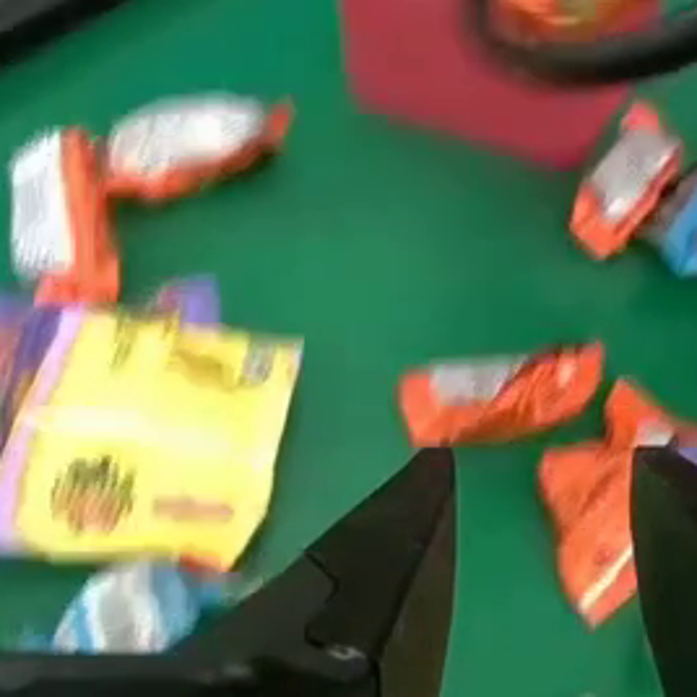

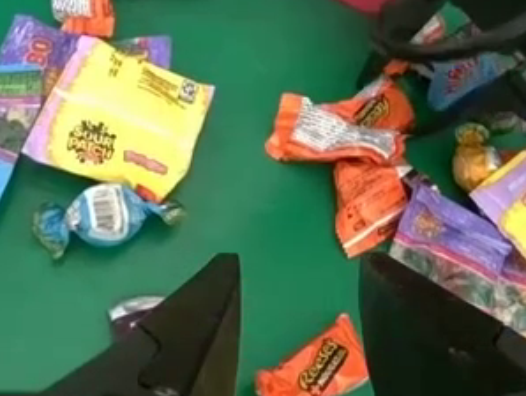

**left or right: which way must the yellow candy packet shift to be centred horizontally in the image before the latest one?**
Right.

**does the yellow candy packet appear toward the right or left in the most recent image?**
Left.

